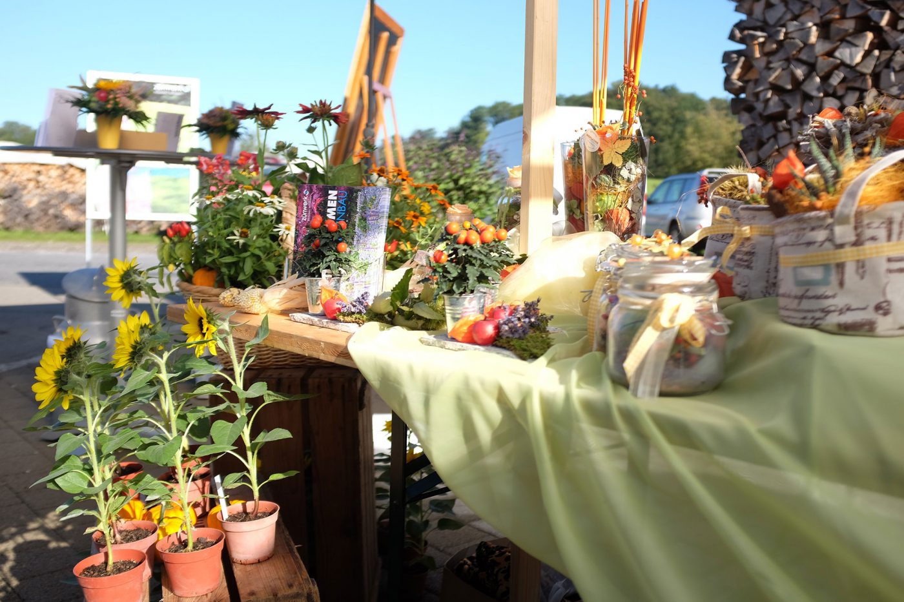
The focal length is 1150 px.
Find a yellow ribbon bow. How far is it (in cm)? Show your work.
Position in the image: (664, 331)
Edges: (631, 391), (688, 296)
Apparent size = sqrt((688 - 631)^2 + (391 - 296)^2) = 111 px
Physical size ≈ 13.6 cm
Depth = focal length * physical size / apparent size = 1150 * 13.6 / 111 = 140.9 cm
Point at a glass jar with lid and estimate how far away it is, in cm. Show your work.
Position in the image: (667, 330)
Edges: (666, 393), (671, 261)
Apparent size = sqrt((671 - 666)^2 + (393 - 261)^2) = 132 px
Physical size ≈ 16.3 cm
Depth = focal length * physical size / apparent size = 1150 * 16.3 / 132 = 142.0 cm
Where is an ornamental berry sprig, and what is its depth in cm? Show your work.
Position in the image: (469, 257)
Edges: (435, 282), (506, 230)
Apparent size = sqrt((506 - 435)^2 + (282 - 230)^2) = 88 px
Physical size ≈ 13.8 cm
Depth = focal length * physical size / apparent size = 1150 * 13.8 / 88 = 180.3 cm
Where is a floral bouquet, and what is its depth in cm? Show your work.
Position in the image: (110, 101)
Edges: (70, 87), (150, 117)
Apparent size = sqrt((150 - 70)^2 + (117 - 87)^2) = 85 px
Physical size ≈ 24.8 cm
Depth = focal length * physical size / apparent size = 1150 * 24.8 / 85 = 335.5 cm
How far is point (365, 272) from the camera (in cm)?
205.6
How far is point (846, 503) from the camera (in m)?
1.292
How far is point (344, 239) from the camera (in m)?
2.041
